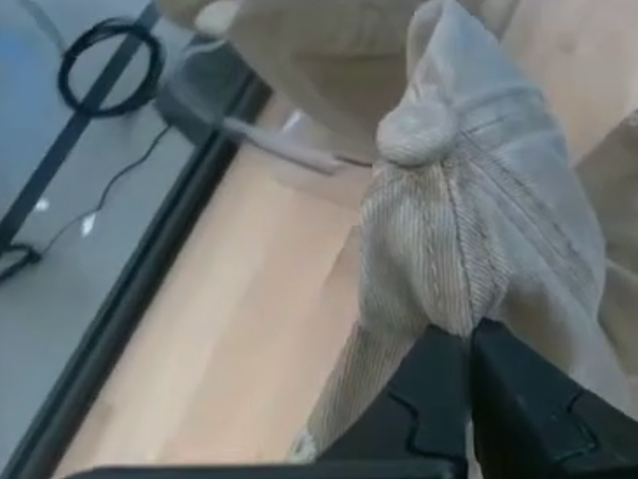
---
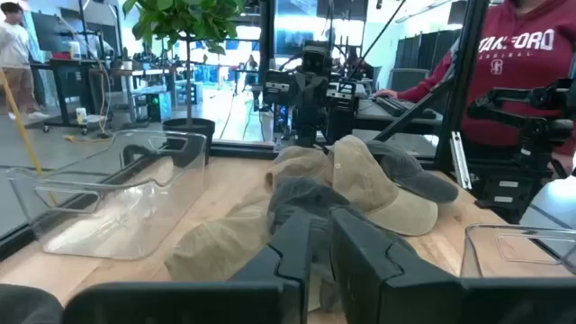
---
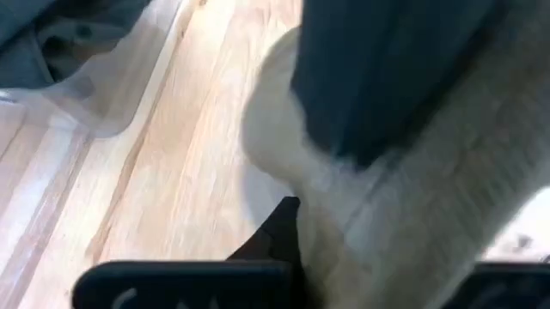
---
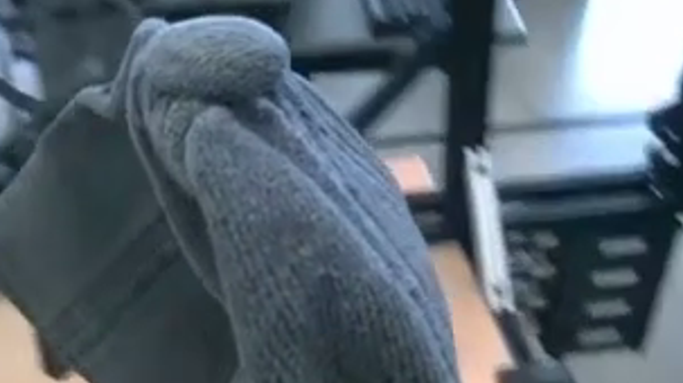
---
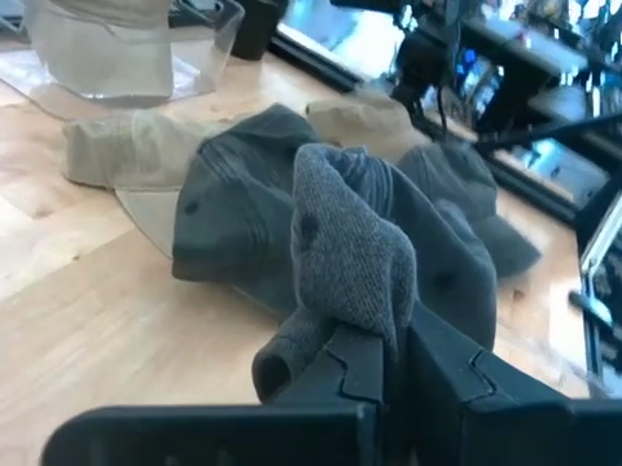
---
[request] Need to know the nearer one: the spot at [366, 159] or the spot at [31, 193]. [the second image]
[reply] spot at [31, 193]
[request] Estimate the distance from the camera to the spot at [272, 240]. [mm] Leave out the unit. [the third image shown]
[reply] 68
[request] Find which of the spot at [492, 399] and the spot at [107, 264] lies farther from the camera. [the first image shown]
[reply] spot at [107, 264]
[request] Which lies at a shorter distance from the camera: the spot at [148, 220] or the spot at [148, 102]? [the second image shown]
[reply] spot at [148, 220]
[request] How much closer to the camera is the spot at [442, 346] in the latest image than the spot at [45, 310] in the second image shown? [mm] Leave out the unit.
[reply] 137
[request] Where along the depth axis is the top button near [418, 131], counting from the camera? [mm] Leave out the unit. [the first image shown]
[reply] 104
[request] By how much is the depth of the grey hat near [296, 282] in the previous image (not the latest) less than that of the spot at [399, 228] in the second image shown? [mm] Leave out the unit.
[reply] 385
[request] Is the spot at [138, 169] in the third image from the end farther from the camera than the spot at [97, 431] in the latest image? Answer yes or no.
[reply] yes
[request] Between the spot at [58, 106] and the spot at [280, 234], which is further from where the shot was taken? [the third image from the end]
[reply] spot at [58, 106]
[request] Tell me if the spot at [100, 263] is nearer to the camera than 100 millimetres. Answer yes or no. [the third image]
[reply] no
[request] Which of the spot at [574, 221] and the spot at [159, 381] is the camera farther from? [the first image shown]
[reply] spot at [159, 381]
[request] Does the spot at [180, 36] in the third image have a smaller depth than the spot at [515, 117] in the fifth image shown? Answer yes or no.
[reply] yes
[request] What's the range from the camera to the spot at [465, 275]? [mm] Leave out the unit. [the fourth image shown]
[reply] 733
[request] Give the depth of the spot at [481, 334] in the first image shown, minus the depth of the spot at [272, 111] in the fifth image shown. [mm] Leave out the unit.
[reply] -280
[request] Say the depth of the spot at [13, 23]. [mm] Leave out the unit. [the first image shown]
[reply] 2032
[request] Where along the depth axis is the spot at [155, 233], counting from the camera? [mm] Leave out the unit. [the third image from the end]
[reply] 262
